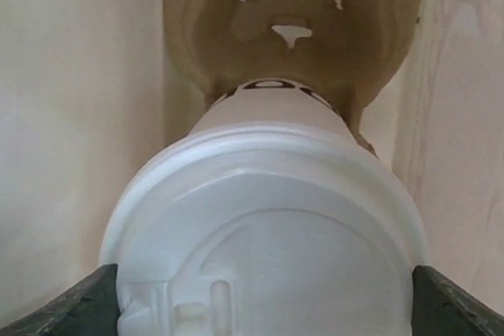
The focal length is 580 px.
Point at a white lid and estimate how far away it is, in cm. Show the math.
Location: (263, 247)
Endpoints: (119, 274), (410, 274)
Size in pixels = 410 - 119 = 291 px
Physical size ~ 6.7 cm
Depth = focal length * physical size / size in pixels = 580 * 6.7 / 291 = 13.4 cm
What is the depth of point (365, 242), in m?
0.131
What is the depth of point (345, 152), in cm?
13.1
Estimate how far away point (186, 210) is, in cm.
12.7
